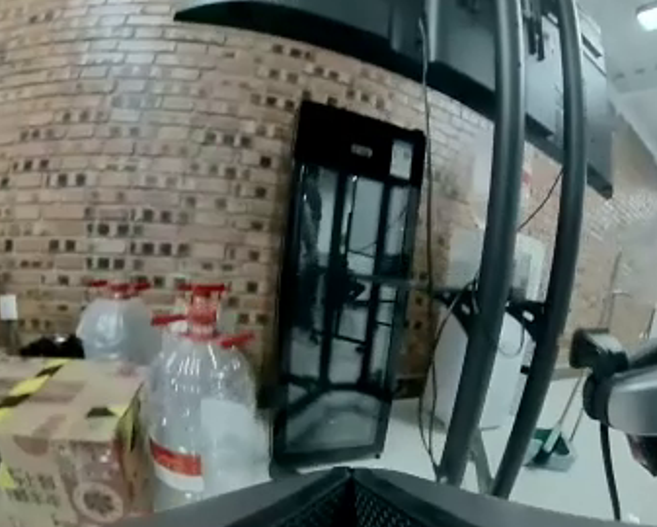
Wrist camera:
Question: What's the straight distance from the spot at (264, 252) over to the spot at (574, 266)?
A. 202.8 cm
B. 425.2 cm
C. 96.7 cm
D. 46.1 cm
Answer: C

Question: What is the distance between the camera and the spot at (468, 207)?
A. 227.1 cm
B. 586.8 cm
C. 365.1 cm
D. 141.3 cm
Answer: D

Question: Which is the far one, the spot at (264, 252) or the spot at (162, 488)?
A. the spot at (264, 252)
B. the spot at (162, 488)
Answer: A

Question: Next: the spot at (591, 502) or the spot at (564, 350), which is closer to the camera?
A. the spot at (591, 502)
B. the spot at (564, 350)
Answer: A

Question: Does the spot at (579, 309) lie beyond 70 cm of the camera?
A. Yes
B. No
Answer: A

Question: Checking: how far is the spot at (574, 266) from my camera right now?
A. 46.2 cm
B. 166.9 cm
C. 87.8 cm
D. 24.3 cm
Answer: A

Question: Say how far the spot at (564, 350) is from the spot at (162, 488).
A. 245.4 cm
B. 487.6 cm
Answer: A

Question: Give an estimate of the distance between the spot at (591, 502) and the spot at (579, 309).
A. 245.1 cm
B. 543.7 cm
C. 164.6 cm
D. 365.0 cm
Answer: C

